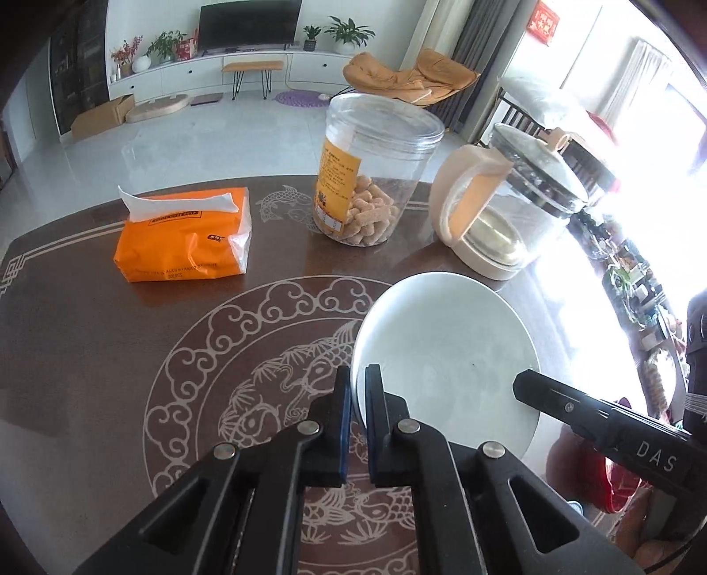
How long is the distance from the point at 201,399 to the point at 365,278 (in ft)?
0.68

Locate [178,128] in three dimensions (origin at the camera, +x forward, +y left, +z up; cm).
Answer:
(129.3, 125.6, 123.3)

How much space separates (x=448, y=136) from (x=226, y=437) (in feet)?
8.03

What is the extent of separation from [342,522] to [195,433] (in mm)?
142

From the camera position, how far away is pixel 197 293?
242 mm

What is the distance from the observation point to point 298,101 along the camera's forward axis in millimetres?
1659

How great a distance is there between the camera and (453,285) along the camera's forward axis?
0.500ft

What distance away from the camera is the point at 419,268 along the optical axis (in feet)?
1.07

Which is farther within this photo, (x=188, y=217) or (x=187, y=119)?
(x=187, y=119)

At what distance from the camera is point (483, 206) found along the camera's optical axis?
28.1cm

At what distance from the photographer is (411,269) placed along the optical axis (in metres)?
0.32

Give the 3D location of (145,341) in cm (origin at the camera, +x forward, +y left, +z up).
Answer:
(20.3, 20.6, -3.6)

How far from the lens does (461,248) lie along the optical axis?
34.2cm

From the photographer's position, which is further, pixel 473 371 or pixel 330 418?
pixel 473 371

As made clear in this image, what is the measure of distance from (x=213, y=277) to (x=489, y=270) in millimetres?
339

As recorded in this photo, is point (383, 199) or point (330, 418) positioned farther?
point (383, 199)

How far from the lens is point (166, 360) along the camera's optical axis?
202mm

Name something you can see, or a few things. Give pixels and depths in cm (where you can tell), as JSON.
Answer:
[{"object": "orange tissue pack", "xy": [183, 239], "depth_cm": 21.4}, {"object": "glass kettle", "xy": [507, 207]}, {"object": "table", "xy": [89, 335]}, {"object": "white bowl", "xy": [446, 354], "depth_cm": 16.1}, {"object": "clear snack jar", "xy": [366, 176]}]
